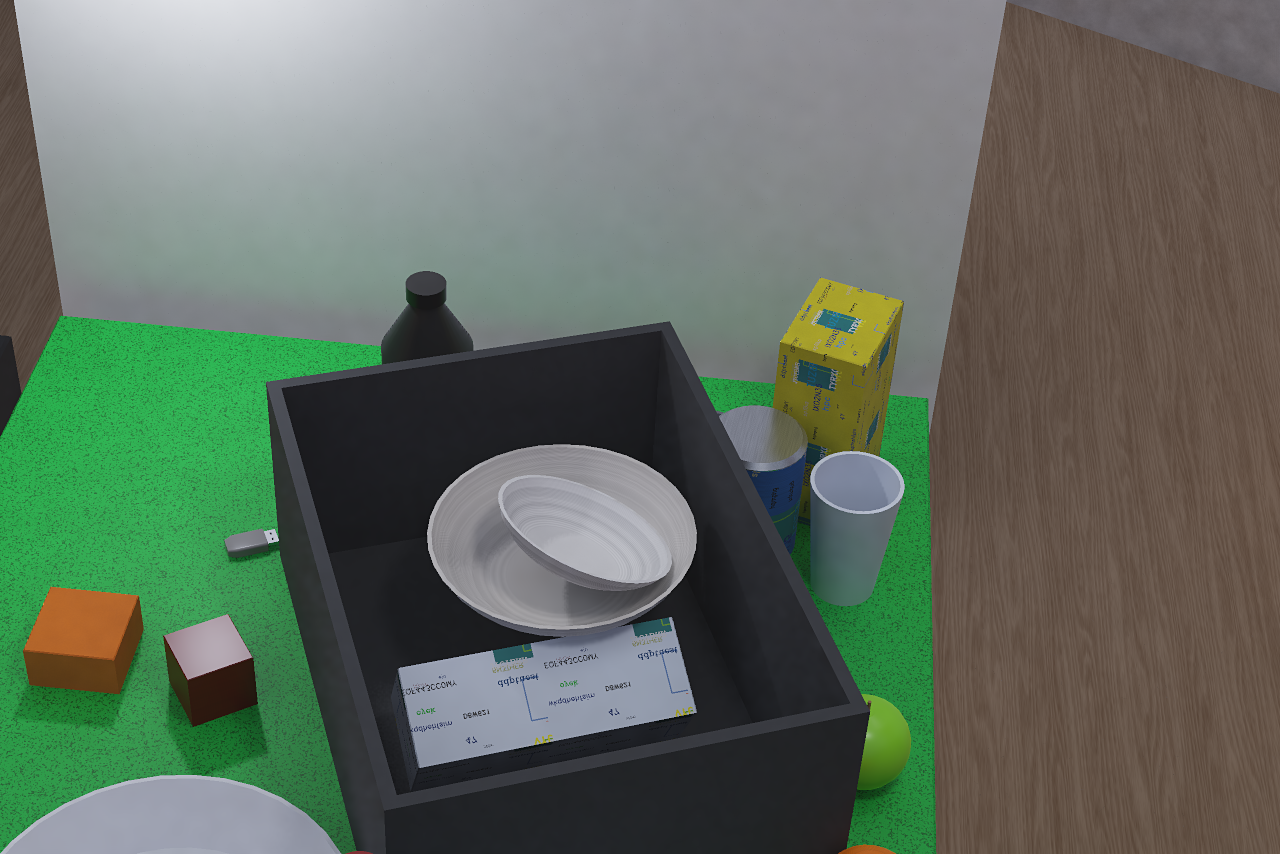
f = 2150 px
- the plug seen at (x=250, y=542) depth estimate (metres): 1.63
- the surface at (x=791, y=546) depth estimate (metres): 1.65
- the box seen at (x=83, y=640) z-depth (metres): 1.50
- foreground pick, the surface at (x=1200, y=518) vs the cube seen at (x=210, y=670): cube seen at (x=210, y=670)
